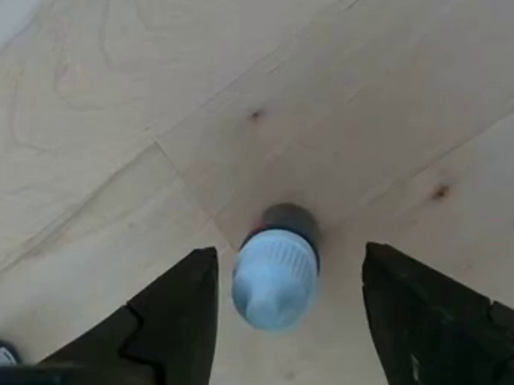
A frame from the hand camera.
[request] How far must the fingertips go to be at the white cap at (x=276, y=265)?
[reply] 0.014 meters
